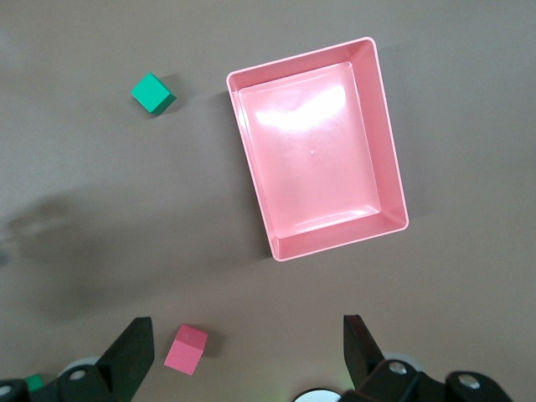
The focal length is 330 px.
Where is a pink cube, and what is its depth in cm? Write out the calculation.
Pixel: (187, 349)
Edge pixels: (172, 343), (200, 355)
Size in the image = sqrt((200 - 172)**2 + (355 - 343)**2) = 30 px
Physical size ~ 5.9 cm
Depth = focal length * physical size / size in the image = 330 * 5.9 / 30 = 64.9 cm
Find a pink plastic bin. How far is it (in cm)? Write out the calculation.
Pixel: (311, 112)
Edge pixels: (299, 55), (347, 243)
Size in the image = sqrt((347 - 299)**2 + (243 - 55)**2) = 194 px
Physical size ~ 32.5 cm
Depth = focal length * physical size / size in the image = 330 * 32.5 / 194 = 55.3 cm
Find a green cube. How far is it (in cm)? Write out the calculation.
Pixel: (152, 92)
Edge pixels: (142, 105), (163, 85)
Size in the image = sqrt((163 - 142)**2 + (105 - 85)**2) = 29 px
Physical size ~ 5.1 cm
Depth = focal length * physical size / size in the image = 330 * 5.1 / 29 = 58.0 cm
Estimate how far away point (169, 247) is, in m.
0.650
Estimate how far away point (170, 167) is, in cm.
62.3
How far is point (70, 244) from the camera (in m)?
0.643
